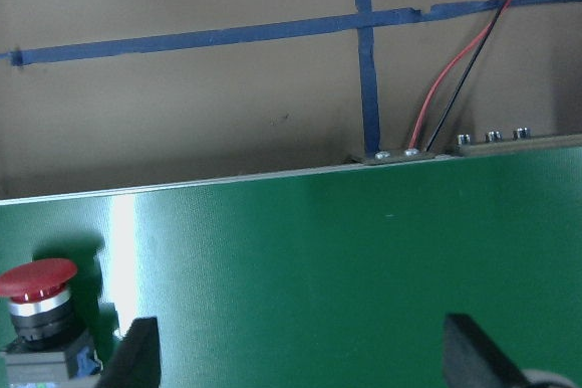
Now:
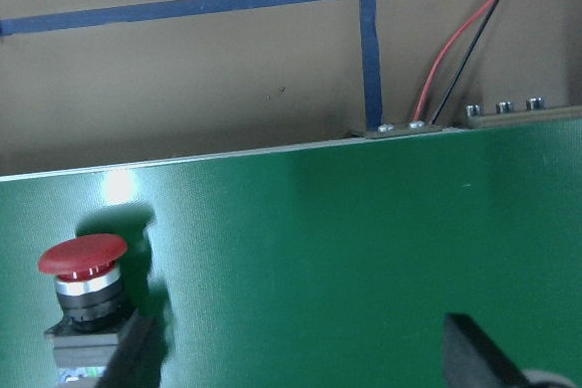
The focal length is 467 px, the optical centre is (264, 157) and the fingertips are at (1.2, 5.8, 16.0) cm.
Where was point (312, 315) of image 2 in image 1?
[313, 324]
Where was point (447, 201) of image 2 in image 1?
[441, 222]
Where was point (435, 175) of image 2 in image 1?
[430, 198]
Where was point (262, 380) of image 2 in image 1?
[257, 383]
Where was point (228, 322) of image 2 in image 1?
[226, 332]
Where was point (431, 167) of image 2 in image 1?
[426, 191]
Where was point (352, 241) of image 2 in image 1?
[353, 258]
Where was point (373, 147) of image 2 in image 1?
[371, 172]
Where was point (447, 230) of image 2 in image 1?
[442, 248]
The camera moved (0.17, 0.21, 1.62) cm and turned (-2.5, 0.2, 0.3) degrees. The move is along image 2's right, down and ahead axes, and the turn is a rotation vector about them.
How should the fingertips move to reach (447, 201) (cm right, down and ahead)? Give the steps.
Match in image 1: (441, 222)
Lens distortion: small
Without the rotation = (441, 222) rotated by (2.5, -0.2, -0.3) degrees = (439, 200)
Shift in x = 439 − 447 = -8 px, too small to triangulate
Depth by eye ≈ 22.0 cm
Right of the camera = (x − centre x) × depth / focal length = (447 − 264) × 22.0 / 467 = 8.6 cm
Down from the camera = (y − centre y) × depth / focal length = (201 − 157) × 22.0 / 467 = 2.1 cm
From the fingertips = (right, down, depth) − fingertips = (8.6, 2.1, 22.0) − (1.2, 5.8, 16.0) = (7.4, -3.7, 6.0) cm
Between the fingers? no
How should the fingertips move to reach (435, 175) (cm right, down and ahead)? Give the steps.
Match in image 1: (430, 198)
Lens distortion: small
Without the rotation = (430, 198) rotated by (2.5, -0.2, -0.3) degrees = (428, 177)
Shift in x = 428 − 435 = -7 px, too small to triangulate
Depth by eye ≈ 21.9 cm
Right of the camera = (x − centre x) × depth / focal length = (435 − 264) × 21.9 / 467 = 8.0 cm
Down from the camera = (y − centre y) × depth / focal length = (175 − 157) × 21.9 / 467 = 0.8 cm
From the fingertips = (right, down, depth) − fingertips = (8.0, 0.8, 21.9) − (1.2, 5.8, 16.0) = (6.8, -5.0, 5.9) cm
Between the fingers? no
